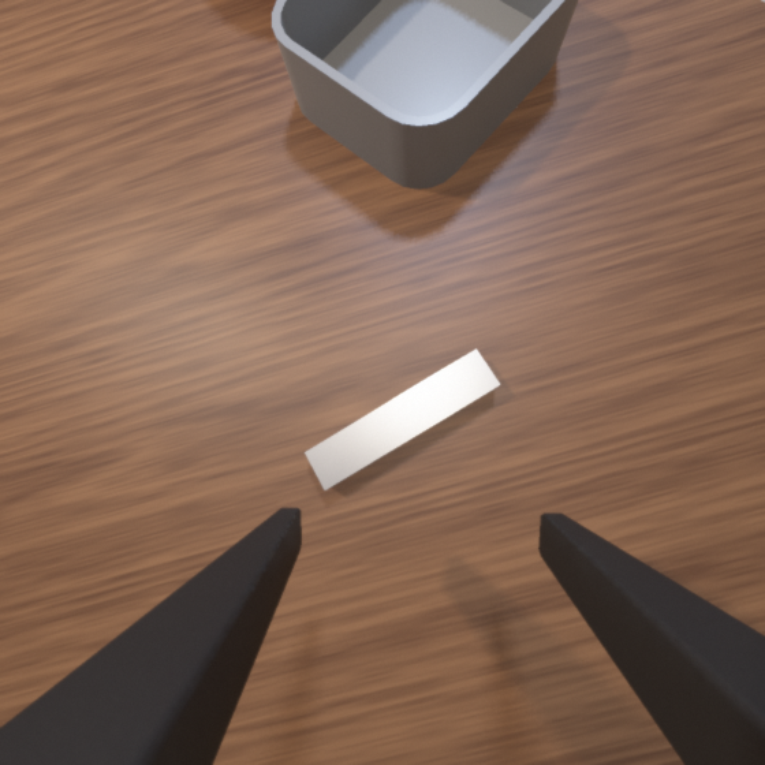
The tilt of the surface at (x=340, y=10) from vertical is 0°.
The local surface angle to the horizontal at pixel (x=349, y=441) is 0°.
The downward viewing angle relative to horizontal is 79°.
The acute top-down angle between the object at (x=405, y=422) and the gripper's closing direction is 32°.
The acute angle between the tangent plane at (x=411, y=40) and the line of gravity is 90°.
